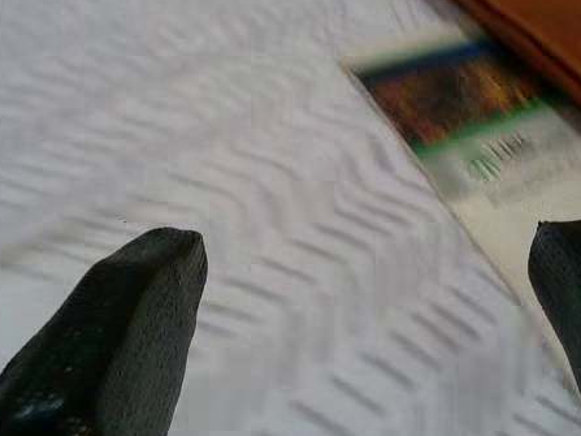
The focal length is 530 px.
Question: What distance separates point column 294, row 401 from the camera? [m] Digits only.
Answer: 0.250

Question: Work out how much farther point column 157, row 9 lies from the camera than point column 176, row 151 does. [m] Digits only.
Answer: 0.076

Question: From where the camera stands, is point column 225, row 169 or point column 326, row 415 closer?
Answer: point column 326, row 415

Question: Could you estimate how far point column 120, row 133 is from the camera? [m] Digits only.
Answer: 0.331

